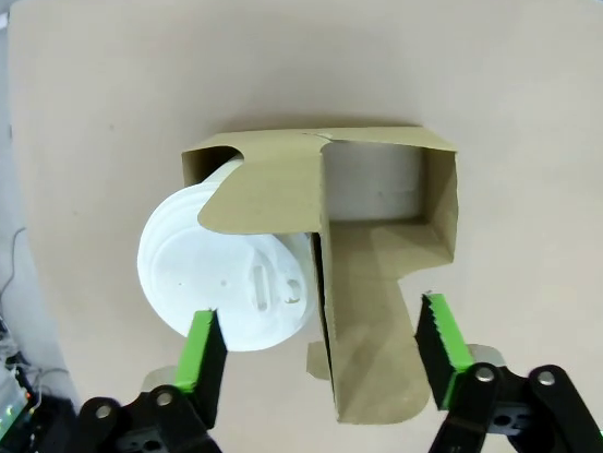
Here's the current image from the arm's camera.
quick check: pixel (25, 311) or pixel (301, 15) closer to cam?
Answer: pixel (301, 15)
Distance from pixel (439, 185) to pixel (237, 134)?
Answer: 6.5 inches
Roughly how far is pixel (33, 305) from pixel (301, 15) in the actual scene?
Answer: 70.2 inches
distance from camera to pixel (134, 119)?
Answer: 12.8 inches
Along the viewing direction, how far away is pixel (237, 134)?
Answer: 12.2 inches
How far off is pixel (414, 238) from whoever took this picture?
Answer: 12.5 inches
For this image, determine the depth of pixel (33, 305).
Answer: 58.4 inches
